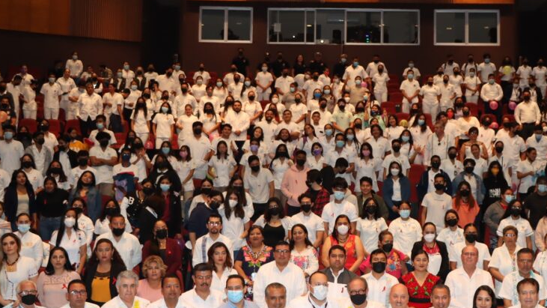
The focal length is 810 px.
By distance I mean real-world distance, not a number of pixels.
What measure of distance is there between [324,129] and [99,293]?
8243 millimetres

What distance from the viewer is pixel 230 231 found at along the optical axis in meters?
12.0

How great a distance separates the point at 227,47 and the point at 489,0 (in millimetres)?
9247

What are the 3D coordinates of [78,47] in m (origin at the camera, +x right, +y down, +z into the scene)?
(-6.65, -3.63, 28.15)

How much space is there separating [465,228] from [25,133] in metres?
9.87

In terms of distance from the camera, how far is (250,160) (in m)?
14.7

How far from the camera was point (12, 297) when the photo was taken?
33.4 ft

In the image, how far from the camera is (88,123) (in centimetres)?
1906

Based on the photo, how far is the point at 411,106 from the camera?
2116 centimetres

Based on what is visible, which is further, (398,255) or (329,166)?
(329,166)

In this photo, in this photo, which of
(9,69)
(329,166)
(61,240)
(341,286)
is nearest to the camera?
(341,286)

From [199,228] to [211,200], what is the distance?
443mm

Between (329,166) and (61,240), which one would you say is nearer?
(61,240)

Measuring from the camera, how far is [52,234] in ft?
41.3

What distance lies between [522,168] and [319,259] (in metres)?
5.83

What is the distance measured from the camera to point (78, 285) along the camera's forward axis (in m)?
8.57

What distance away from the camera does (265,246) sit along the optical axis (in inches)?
418

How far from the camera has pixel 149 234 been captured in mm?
11932

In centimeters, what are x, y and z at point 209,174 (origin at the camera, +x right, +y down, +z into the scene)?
(-122, 39, 1566)

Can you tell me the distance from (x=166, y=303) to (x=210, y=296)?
0.59 m

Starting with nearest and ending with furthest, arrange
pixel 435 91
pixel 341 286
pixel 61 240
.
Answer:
pixel 341 286
pixel 61 240
pixel 435 91

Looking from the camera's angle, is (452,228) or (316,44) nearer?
(452,228)

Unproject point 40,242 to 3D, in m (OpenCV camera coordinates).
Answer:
(-3.09, 1.18, 10.97)
